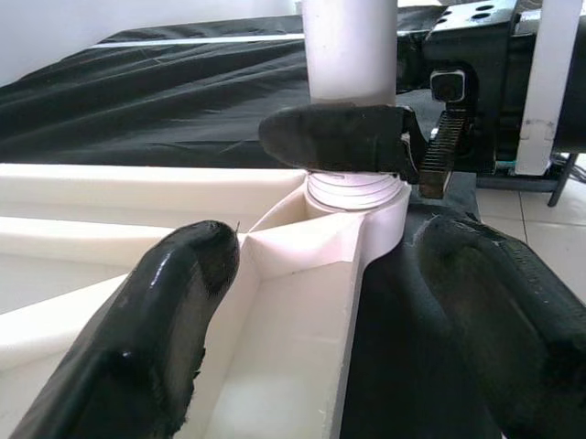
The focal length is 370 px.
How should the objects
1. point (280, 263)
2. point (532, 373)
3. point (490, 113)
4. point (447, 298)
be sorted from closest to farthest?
point (532, 373), point (447, 298), point (490, 113), point (280, 263)

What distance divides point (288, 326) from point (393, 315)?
0.175 feet

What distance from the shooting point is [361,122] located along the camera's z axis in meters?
0.123

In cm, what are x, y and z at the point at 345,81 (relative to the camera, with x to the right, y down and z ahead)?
(1.7, -4.8, 13.1)

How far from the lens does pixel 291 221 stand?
0.176 metres

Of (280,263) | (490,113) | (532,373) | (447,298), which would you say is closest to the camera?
(532,373)

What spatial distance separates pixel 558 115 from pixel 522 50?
2.2 cm

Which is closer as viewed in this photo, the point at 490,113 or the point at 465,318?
the point at 465,318

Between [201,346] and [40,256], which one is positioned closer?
[201,346]

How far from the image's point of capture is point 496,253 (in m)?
0.070

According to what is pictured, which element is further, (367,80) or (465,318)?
(367,80)

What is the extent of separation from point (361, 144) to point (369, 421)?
0.102m

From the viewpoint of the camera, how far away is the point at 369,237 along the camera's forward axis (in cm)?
17.0

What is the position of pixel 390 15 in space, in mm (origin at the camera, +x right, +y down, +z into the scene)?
(31, -67, 121)

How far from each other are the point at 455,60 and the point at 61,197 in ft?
0.737

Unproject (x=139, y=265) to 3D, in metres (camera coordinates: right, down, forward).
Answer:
(-0.030, 0.009, 0.070)

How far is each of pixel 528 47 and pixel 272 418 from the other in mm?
139

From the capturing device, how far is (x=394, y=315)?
0.569ft

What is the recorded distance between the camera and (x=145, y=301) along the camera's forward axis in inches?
2.42

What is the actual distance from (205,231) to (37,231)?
0.150m

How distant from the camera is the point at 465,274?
7.7 centimetres

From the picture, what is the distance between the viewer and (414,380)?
15.1 cm

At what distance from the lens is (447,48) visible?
11.9cm
